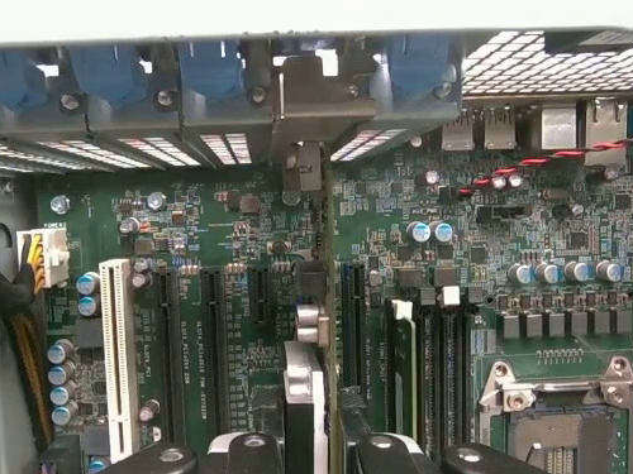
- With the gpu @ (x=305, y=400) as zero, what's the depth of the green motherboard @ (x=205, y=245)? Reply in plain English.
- The depth offset of the green motherboard @ (x=205, y=245) relative to the gpu @ (x=305, y=400) is 0.080 metres.
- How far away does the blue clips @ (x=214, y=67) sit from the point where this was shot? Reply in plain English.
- The range from the camera to the blue clips @ (x=214, y=67) is 0.094 metres.
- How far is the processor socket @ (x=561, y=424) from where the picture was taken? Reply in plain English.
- The camera sees the processor socket @ (x=561, y=424) at a depth of 0.234 metres.
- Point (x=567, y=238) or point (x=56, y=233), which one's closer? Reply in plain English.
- Of point (x=56, y=233) and point (x=567, y=238), nearest the camera position is point (x=56, y=233).
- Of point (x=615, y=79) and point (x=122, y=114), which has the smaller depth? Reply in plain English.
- Of the two, point (x=615, y=79) and point (x=122, y=114), the one nearest the camera is point (x=122, y=114).
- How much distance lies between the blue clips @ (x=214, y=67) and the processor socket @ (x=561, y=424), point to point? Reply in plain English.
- A string stretched from the blue clips @ (x=214, y=67) to the processor socket @ (x=561, y=424) would measure 0.226 metres.
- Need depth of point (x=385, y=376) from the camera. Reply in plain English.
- The picture puts point (x=385, y=376) at a depth of 0.227 metres.
